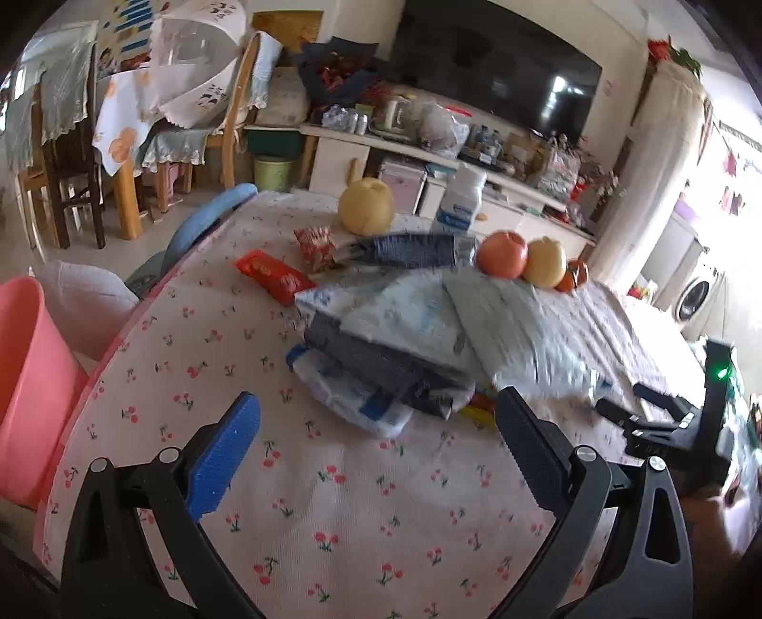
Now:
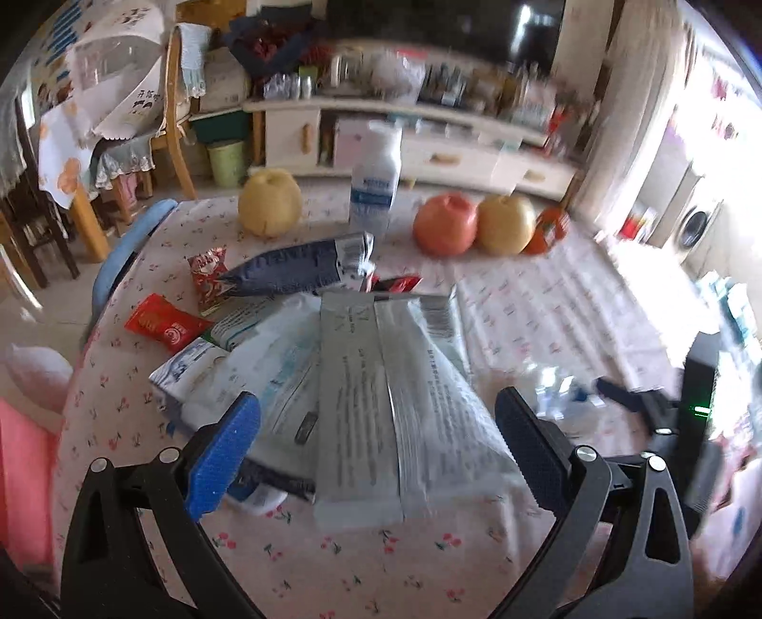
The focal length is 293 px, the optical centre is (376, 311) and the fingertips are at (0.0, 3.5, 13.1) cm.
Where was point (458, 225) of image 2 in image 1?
[516, 255]
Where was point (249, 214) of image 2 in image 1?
[350, 211]
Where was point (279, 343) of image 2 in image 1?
[417, 294]
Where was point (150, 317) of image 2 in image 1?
[264, 263]
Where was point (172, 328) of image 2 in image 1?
[288, 276]
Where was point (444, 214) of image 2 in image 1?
[506, 244]
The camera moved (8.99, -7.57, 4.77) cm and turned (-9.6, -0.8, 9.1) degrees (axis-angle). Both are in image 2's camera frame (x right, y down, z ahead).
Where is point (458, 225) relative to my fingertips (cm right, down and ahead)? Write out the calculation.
In image 1: (516, 255)
Lens distortion: too large to triangulate
Depth ~ 29.6 cm
Right of the camera ~ 8.8 cm
Down from the camera ~ -9.1 cm
From the fingertips = (right, down, depth) - fingertips = (8.8, -9.1, 29.6) - (0.0, 3.5, 13.1) = (8.8, -12.6, 16.5) cm
Would closing now pinch that exact spot? no
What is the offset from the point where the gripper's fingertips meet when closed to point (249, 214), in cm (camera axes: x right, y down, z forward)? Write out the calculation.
In image 1: (350, 211)
Lens distortion: too large to triangulate
Depth ~ 29.5 cm
Right of the camera ~ -14.3 cm
Down from the camera ~ -10.8 cm
From the fingertips = (right, down, depth) - fingertips = (-14.3, -10.8, 29.5) - (0.0, 3.5, 13.1) = (-14.3, -14.3, 16.4) cm
Would closing now pinch that exact spot? no
